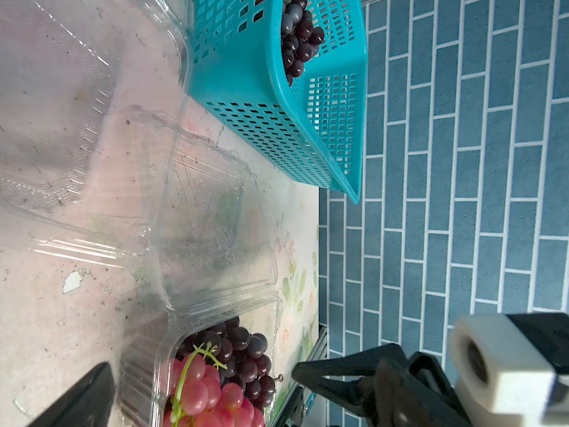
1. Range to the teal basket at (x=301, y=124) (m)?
0.189
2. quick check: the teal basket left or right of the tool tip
right
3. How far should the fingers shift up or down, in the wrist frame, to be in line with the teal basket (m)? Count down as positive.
-0.055
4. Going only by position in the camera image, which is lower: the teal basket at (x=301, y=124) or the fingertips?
the fingertips
